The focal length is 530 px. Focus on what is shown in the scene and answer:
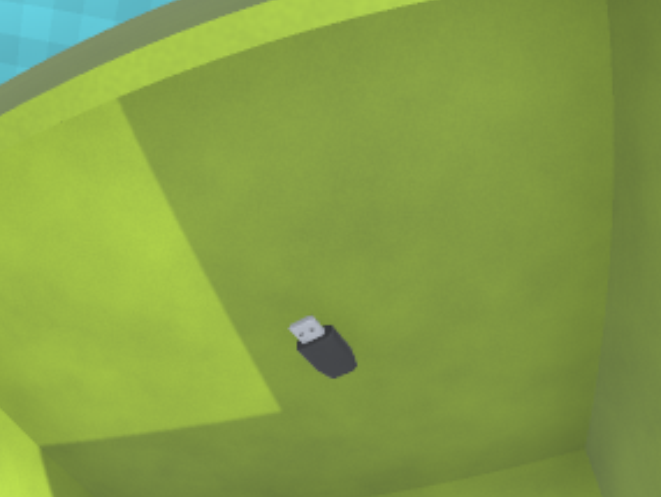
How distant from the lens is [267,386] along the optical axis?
0.170 m

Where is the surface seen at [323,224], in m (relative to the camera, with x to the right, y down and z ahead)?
(-0.002, -0.006, 0.134)

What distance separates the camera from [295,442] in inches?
7.44

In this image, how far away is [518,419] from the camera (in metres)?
0.185

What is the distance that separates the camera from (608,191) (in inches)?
5.07

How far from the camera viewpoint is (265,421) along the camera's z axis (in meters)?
0.181

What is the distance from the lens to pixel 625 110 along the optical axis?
0.109 meters

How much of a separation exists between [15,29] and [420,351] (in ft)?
0.481

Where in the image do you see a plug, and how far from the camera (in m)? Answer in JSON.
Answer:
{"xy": [323, 347], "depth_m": 0.151}

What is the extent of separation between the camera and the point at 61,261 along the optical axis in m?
0.138

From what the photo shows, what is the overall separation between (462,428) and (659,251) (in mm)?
108

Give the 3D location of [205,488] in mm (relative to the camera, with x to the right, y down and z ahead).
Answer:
(-56, 105, 210)

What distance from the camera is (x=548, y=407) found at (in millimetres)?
182

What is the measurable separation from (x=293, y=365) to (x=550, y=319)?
0.083 metres

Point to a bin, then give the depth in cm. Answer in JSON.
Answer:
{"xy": [362, 189], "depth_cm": 12.8}
